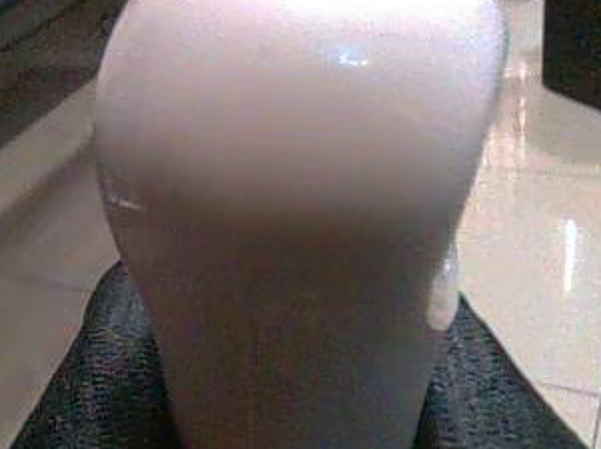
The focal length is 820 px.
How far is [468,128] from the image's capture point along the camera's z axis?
0.066 metres

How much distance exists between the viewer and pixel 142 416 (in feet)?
0.207

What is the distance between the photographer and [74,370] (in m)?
0.069

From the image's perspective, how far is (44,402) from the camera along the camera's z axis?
0.077m

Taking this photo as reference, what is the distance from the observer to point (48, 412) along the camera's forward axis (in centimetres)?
7.0

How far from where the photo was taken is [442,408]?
2.71 inches

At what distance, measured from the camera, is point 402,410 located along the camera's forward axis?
0.197ft

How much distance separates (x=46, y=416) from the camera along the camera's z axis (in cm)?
6.9

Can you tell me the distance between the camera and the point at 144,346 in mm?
69
